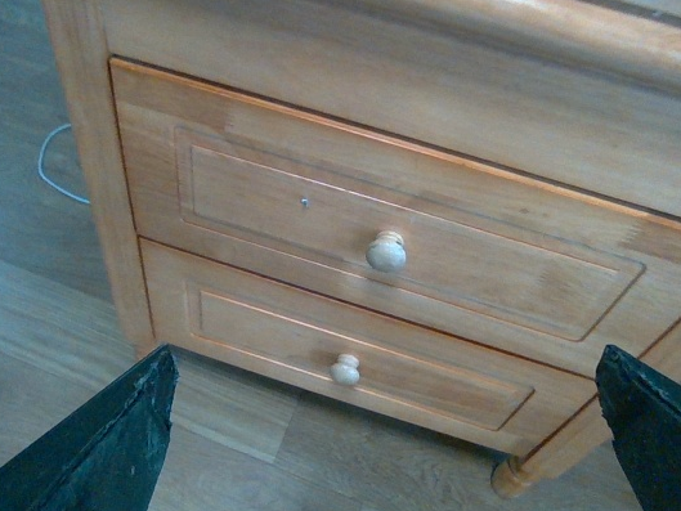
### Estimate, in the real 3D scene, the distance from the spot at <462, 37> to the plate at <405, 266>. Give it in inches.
Can't see any plate

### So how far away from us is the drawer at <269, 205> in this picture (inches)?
13.2 inches

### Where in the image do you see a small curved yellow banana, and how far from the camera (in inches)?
Can't see any small curved yellow banana

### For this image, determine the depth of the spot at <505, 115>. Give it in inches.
9.9 inches

